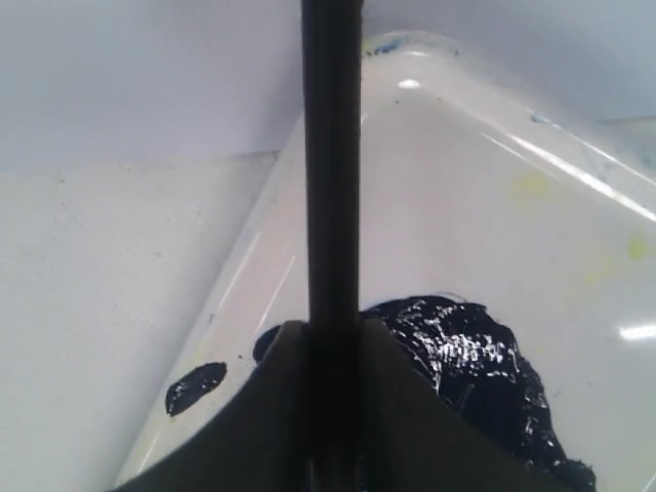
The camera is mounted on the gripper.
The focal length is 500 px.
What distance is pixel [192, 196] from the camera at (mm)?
Around 172 millimetres.

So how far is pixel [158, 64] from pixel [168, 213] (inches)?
Around 1.9 inches.

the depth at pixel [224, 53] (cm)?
Around 16.0 centimetres.

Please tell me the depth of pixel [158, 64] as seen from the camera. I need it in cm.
Around 16.1 centimetres.

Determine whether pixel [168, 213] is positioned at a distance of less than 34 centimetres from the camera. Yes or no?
Yes.

